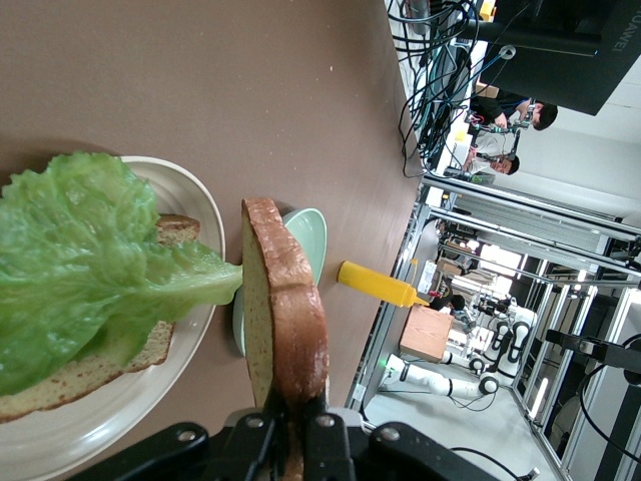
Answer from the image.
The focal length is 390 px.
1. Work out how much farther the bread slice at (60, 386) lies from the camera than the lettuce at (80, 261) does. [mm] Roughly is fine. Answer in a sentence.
It's 40 millimeters deeper.
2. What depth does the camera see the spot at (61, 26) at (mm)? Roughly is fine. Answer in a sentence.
The camera is 182 millimeters from the spot at (61, 26).
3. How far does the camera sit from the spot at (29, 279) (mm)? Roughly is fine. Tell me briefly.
Depth: 163 millimeters.
